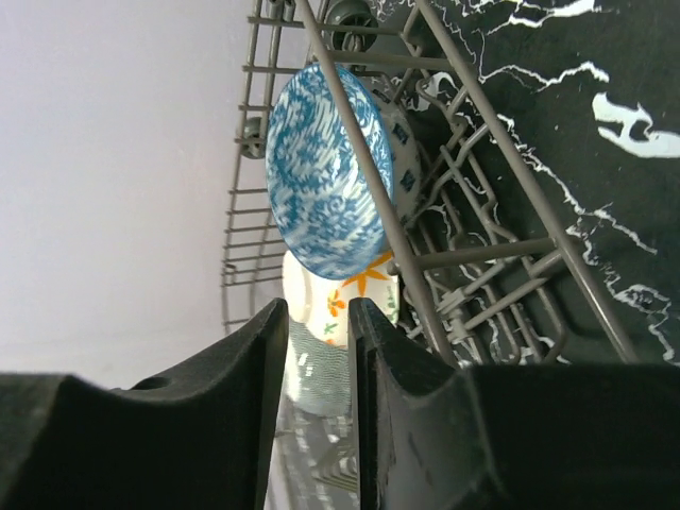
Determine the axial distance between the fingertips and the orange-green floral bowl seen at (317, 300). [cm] About 7.8 cm
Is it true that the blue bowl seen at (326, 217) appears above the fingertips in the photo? Yes
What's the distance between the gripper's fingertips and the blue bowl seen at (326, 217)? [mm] About 141 mm
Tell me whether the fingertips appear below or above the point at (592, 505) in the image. Above
